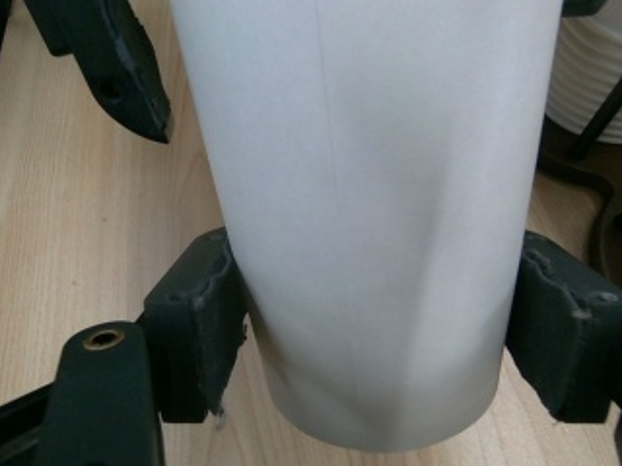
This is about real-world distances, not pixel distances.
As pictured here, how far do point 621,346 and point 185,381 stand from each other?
7.1 cm

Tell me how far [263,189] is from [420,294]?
3.1 cm

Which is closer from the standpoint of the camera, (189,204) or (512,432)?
(512,432)

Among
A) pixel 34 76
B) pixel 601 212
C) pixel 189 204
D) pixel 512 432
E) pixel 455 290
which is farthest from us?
pixel 34 76

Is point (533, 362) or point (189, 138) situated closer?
point (533, 362)

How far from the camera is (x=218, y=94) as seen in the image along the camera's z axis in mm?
63

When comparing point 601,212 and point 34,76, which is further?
point 34,76

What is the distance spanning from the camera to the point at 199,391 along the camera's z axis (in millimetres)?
72

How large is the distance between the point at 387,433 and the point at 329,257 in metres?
0.043

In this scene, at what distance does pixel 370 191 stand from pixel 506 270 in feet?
0.106

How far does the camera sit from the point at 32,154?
9.48 inches

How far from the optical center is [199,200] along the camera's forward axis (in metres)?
0.212

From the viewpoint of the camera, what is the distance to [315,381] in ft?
0.270

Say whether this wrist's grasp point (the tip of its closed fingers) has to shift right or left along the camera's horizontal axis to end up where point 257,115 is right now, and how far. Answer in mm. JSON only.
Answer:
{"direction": "left", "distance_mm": 22}

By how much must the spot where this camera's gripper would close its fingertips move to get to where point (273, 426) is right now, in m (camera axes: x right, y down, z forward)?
(-0.029, 0.065, 0.049)

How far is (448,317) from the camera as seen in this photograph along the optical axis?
0.071m

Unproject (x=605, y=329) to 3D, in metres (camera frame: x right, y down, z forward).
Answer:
(0.046, 0.015, 0.063)

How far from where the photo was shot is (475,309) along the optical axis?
73mm

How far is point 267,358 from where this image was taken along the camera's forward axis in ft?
0.297

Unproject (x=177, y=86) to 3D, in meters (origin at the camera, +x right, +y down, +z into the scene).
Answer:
(-0.077, -0.086, 0.250)

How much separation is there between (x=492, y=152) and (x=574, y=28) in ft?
0.465

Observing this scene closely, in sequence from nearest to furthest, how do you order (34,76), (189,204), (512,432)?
1. (512,432)
2. (189,204)
3. (34,76)

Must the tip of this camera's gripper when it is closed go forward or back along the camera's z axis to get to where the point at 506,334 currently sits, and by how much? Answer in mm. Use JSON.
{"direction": "back", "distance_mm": 24}

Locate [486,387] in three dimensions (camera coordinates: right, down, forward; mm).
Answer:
(37, 32, 86)

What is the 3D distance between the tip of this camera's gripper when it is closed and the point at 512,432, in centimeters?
9.3

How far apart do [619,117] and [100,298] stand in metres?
0.239

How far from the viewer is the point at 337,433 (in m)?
0.088
